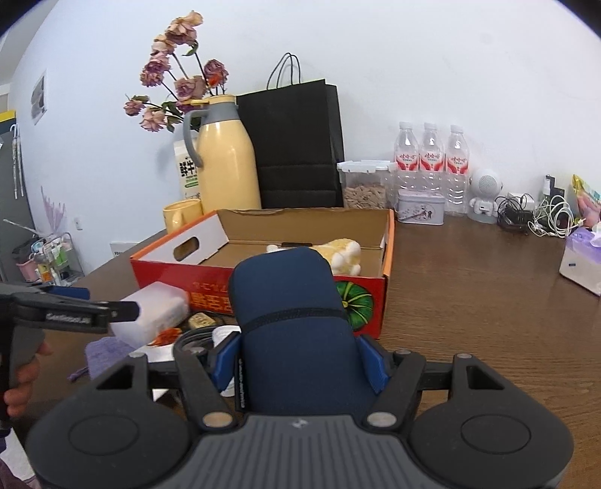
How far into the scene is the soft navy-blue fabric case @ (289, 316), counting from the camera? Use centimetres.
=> Somewhere near 12.6 cm.
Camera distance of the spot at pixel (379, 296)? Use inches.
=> Close to 9.4 in.
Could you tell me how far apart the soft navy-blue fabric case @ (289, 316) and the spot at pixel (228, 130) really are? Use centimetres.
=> I'd say 53.9 cm.
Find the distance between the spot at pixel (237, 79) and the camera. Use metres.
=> The spot at pixel (237, 79) sits about 0.674 m away.
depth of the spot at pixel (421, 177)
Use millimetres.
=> Approximately 593 mm.
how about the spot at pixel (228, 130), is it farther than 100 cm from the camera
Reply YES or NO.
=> NO.
